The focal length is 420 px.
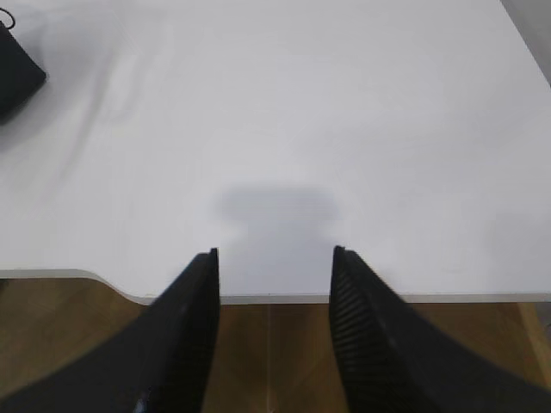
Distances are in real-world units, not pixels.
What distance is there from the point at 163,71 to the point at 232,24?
116mm

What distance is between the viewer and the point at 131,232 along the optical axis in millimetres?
360

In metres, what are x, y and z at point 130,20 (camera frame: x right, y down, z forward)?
(-0.185, -0.215, 0.535)

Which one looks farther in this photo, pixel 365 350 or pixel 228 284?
pixel 228 284

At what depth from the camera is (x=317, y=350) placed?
3.694ft

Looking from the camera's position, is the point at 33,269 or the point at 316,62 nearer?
the point at 33,269

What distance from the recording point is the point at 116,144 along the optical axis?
1.373 ft

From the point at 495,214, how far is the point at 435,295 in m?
0.096

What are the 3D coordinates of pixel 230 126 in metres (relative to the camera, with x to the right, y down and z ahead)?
(-0.048, -0.066, 0.431)

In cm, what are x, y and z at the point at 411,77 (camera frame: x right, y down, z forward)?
(14.7, -12.5, 46.8)

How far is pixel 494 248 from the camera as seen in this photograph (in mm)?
346

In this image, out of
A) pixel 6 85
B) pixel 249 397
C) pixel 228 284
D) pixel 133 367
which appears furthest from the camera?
pixel 249 397

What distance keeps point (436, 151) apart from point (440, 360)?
0.366m

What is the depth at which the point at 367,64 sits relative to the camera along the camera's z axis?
48.4 centimetres

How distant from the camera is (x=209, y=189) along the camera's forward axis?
1.266 feet

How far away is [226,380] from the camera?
1.097m

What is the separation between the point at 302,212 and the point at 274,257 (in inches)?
1.99

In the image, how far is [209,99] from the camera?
454 mm

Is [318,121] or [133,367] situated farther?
[318,121]

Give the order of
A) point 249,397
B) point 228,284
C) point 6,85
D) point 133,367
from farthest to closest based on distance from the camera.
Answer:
point 249,397, point 6,85, point 228,284, point 133,367

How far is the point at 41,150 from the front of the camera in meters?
0.413

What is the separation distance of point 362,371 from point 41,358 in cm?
132.6

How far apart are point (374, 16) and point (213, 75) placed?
0.222 metres
